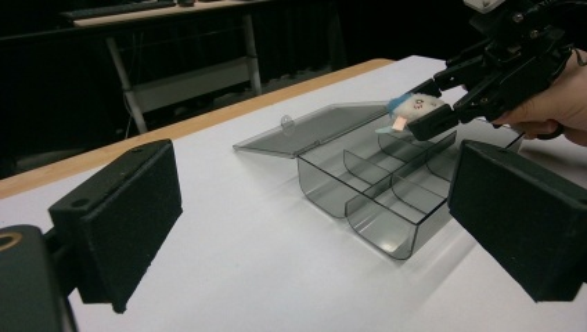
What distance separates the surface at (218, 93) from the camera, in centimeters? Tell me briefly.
It's about 249.7 cm away.

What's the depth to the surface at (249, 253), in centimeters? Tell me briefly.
Looks like 24.3 cm.

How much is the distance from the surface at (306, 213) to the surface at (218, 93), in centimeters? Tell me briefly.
Around 239.5 cm, point to point.

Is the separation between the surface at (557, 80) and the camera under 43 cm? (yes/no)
yes

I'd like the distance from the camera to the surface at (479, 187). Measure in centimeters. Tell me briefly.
Depth: 8.3 cm.

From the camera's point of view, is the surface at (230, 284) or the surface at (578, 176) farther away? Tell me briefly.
Looks like the surface at (578, 176).

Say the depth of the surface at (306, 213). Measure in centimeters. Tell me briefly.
The surface at (306, 213) sits about 27.8 cm away.

